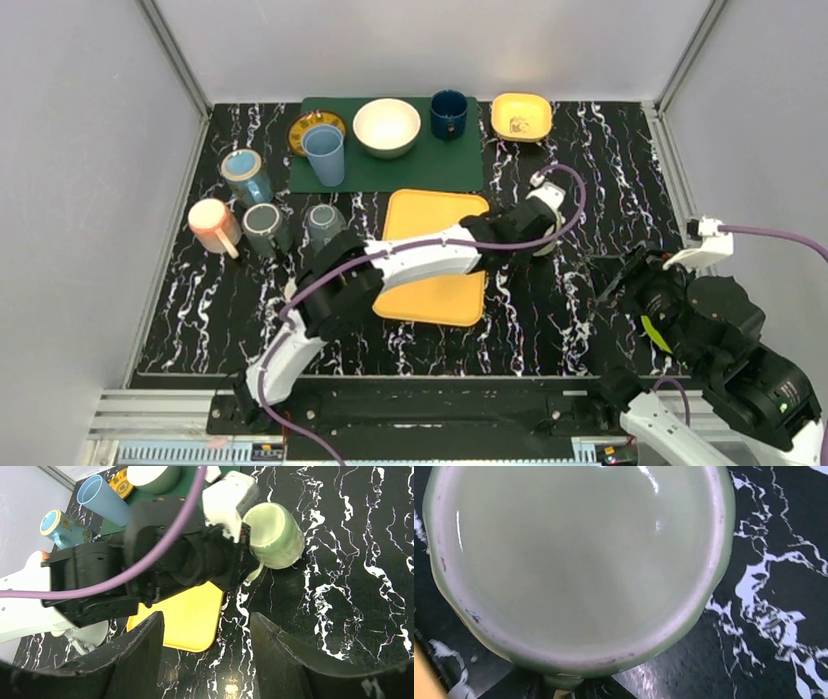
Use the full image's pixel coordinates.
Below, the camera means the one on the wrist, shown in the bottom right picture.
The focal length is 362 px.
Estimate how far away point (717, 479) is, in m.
0.089
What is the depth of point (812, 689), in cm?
20.1
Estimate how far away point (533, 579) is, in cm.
9.2
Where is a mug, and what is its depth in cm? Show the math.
Position in the image: (579, 521)
Endpoints: (427, 533), (732, 533)
Size in the image = 732 - 427 = 305 px
True size ≈ 7.8 cm
Distance = focal length · true size / size in the image = 362 · 7.8 / 305 = 9.3 cm
